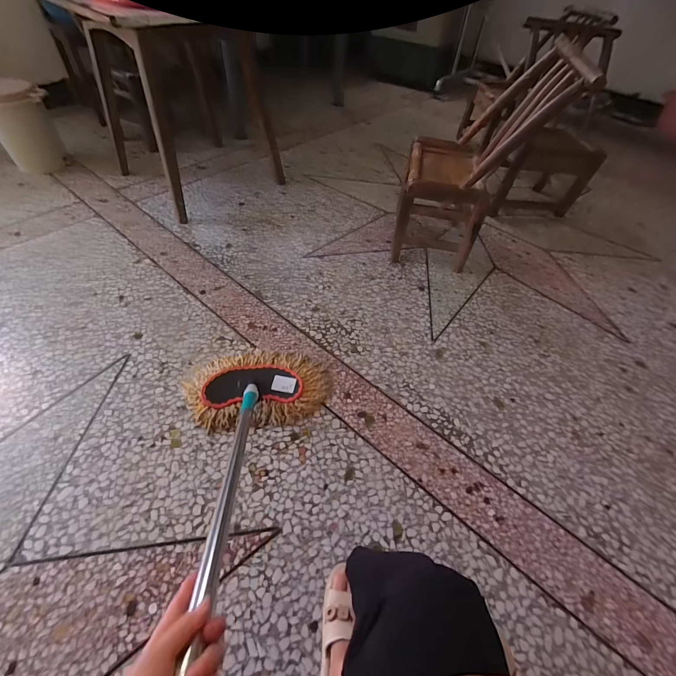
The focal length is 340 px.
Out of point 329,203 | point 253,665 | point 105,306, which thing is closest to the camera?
point 253,665

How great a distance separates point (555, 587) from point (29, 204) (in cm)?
215.3

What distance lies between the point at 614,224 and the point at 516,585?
1.54m

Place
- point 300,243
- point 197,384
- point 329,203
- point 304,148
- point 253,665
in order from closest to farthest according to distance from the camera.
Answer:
point 253,665
point 197,384
point 300,243
point 329,203
point 304,148

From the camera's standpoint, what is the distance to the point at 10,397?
852 mm

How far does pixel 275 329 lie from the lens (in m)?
1.06

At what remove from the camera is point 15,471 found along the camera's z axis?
0.74m

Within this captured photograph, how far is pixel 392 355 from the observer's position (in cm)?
102.0

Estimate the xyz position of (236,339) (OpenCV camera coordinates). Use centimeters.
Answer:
(-30.3, 0.5, 101.6)

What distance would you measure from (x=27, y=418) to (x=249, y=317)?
1.953 ft

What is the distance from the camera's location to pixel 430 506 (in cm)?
75.5

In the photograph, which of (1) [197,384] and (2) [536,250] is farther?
(2) [536,250]

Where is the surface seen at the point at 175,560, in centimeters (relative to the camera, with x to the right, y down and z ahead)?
(-31.4, 43.0, 65.9)

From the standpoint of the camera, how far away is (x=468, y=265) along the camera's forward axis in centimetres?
133.1

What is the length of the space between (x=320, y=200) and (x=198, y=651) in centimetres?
157.2

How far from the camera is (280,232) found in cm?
139.9

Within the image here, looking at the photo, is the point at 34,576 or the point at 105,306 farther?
the point at 105,306

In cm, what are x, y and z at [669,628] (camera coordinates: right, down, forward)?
(62.0, 54.4, 63.8)

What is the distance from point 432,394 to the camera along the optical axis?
3.084ft

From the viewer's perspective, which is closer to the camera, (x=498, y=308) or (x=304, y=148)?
(x=498, y=308)

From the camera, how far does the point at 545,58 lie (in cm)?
108.6

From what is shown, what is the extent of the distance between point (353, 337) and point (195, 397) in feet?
1.55

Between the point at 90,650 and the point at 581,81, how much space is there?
1.57m
